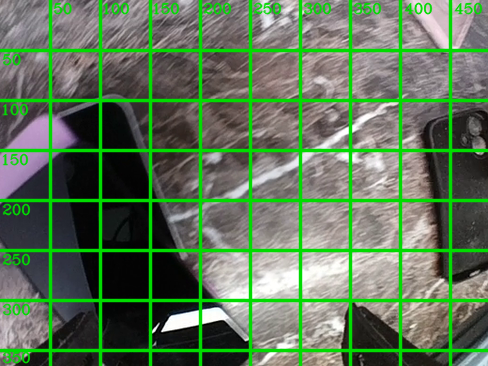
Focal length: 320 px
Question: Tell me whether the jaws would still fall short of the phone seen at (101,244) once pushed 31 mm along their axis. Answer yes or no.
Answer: Yes

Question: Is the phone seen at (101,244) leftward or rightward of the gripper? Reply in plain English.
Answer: It's left for the phone seen at (101,244).

